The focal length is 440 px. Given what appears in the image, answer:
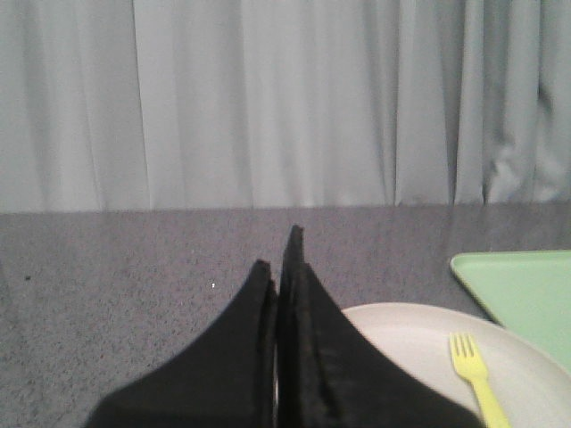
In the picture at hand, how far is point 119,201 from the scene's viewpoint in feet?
2.584

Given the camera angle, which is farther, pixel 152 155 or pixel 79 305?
pixel 152 155

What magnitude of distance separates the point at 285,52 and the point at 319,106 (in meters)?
0.106

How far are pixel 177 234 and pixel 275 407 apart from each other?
0.617 metres

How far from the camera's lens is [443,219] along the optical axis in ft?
2.389

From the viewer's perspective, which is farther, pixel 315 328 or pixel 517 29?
pixel 517 29

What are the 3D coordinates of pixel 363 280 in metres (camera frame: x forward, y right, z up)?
(0.539, 0.095, -0.106)

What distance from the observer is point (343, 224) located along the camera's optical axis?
0.717 meters

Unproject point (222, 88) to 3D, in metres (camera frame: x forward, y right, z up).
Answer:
(0.735, -0.107, 0.177)

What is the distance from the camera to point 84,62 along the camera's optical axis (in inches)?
28.05

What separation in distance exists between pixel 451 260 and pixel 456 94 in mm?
314

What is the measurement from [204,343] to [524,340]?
381 mm

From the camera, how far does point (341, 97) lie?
74.7cm

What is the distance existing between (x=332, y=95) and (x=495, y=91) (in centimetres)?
28.5

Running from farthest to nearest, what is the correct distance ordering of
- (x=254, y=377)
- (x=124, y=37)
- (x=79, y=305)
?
(x=124, y=37)
(x=79, y=305)
(x=254, y=377)

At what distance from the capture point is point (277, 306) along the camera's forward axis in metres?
0.116

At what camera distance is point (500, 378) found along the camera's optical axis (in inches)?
14.37

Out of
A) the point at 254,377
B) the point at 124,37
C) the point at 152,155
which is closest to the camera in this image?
the point at 254,377

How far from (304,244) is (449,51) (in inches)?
15.99

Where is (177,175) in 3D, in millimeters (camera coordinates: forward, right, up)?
(777, -194, 34)

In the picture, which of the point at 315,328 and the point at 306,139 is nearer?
the point at 315,328

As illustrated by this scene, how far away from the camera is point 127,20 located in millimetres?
699

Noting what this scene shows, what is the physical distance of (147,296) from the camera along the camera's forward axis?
513mm
